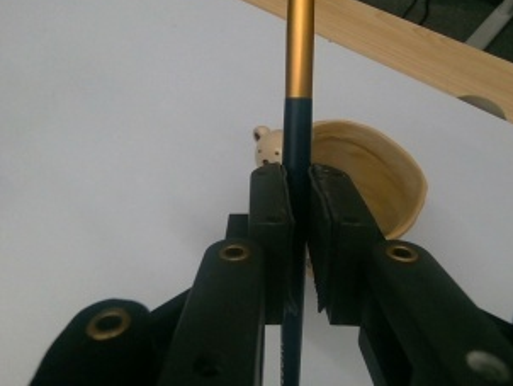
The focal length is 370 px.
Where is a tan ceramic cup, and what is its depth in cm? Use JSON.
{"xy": [354, 148], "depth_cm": 21.9}
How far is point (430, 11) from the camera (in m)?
1.48
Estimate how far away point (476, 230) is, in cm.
25.3
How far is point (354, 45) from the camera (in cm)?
38.7
